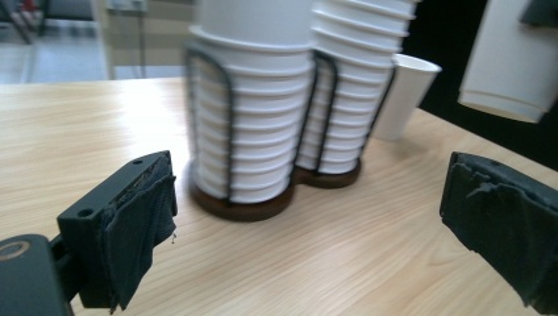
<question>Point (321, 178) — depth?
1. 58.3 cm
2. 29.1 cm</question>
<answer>2. 29.1 cm</answer>
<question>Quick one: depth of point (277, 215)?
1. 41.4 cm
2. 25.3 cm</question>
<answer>2. 25.3 cm</answer>
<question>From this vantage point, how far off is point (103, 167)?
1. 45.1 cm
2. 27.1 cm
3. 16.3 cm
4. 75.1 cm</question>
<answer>2. 27.1 cm</answer>
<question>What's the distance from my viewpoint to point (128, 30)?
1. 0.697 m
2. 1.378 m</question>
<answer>2. 1.378 m</answer>
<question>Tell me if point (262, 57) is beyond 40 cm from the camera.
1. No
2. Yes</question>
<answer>1. No</answer>
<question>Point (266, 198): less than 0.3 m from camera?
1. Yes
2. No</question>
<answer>1. Yes</answer>
